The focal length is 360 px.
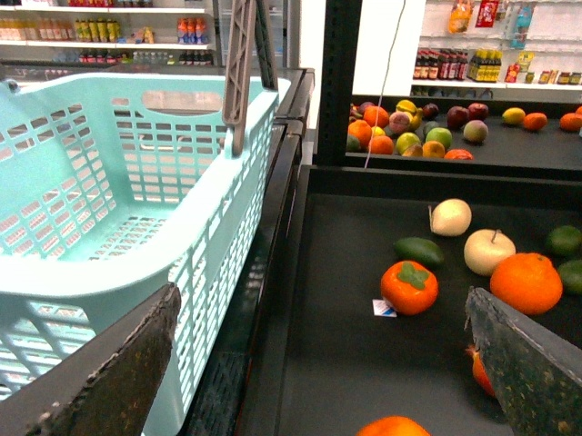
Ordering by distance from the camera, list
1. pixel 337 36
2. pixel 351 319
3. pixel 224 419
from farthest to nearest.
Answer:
1. pixel 337 36
2. pixel 351 319
3. pixel 224 419

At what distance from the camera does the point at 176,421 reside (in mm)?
249

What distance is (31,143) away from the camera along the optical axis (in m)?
0.372

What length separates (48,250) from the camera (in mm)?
392

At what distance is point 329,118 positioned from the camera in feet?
3.079

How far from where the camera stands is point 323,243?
27.79 inches

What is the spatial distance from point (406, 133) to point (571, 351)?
89.0cm

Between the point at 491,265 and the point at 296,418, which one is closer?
the point at 296,418

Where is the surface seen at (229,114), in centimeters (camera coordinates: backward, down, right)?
(-24.2, -7.1, -4.0)

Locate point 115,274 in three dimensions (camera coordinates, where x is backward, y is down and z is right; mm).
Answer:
(-136, 20, -66)

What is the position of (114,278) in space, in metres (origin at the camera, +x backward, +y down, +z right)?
(-0.135, 0.021, -0.066)

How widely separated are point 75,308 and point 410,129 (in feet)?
3.287

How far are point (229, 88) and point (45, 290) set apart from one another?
6.51 inches

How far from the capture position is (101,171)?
1.500ft

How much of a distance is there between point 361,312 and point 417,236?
26.7 cm

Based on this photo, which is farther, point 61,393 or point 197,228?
point 197,228

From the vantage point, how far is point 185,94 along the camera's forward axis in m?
0.438

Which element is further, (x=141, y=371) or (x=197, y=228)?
(x=197, y=228)

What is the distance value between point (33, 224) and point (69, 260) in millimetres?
56

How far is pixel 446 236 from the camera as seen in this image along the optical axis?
0.763 metres

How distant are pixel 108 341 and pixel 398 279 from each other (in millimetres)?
536

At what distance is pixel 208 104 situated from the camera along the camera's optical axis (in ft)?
1.460

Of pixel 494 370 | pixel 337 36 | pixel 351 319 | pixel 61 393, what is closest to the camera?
pixel 61 393
